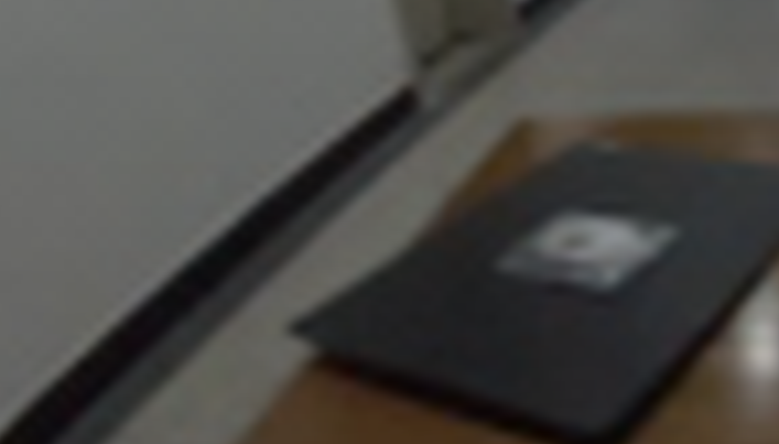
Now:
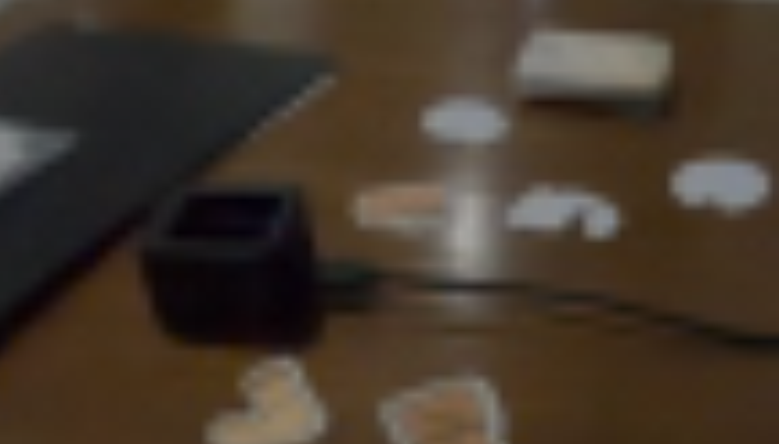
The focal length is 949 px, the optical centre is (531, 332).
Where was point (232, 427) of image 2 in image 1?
out of view
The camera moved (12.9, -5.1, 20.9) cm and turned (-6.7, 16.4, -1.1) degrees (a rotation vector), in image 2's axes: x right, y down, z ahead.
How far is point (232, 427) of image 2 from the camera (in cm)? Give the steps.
Same point in image 1: out of view, so can't triangulate
Estimated depth ≈ 27.1 cm
